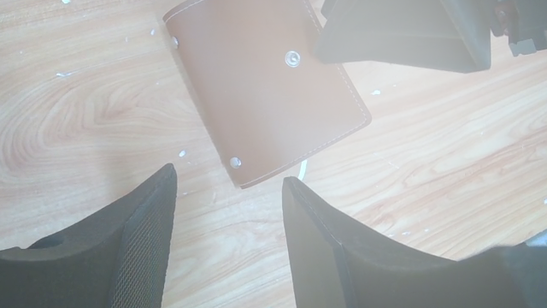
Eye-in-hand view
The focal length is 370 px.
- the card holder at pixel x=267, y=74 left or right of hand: Right.
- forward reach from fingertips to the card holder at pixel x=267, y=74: 74 millimeters.
